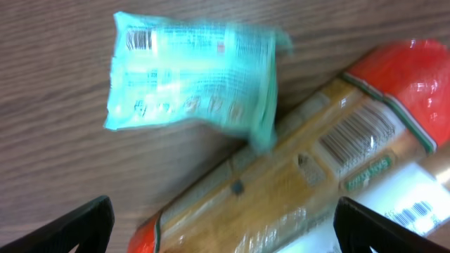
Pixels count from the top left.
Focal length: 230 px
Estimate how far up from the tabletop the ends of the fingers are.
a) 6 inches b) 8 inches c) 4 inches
c)
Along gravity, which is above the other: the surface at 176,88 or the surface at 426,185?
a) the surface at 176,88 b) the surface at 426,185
b)
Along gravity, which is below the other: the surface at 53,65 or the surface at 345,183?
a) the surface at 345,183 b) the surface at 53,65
b)
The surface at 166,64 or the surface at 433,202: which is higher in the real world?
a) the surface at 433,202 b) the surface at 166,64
a)
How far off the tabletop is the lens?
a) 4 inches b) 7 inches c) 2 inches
b)
